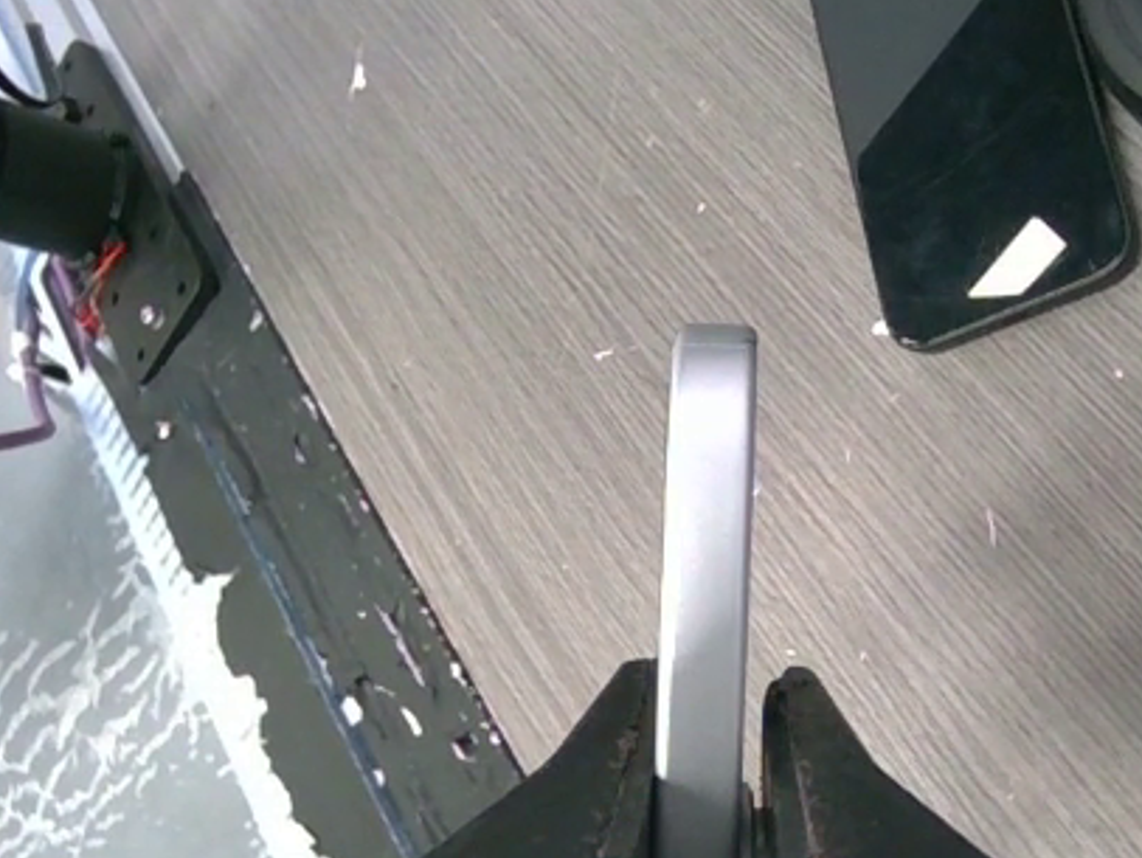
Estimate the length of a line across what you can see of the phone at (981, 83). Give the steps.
True size ≈ 7.1 cm
Opposite edges: (839, 116), (1086, 59)
Size in the image = √((1086 - 839)² + (116 - 59)²) = 253 px
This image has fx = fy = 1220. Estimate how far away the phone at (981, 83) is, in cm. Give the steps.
Depth = focal length × true size / size in the image = 1220 × 7.1 / 253 = 34.2 cm
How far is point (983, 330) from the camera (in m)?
0.328
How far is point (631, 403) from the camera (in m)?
0.400
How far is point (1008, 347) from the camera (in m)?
0.326
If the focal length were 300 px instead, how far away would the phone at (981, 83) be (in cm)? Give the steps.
Depth = focal length × true size / size in the image = 300 × 7.1 / 253 = 8.4 cm
